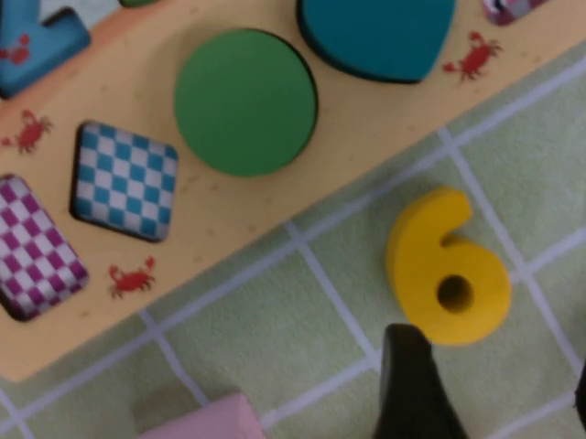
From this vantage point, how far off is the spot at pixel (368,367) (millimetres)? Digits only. 177
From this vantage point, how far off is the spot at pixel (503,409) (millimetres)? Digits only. 180
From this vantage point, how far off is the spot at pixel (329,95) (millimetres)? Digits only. 143
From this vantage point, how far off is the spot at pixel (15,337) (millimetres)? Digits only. 157
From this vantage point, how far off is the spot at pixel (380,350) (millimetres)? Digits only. 176
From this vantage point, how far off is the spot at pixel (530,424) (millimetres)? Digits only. 181
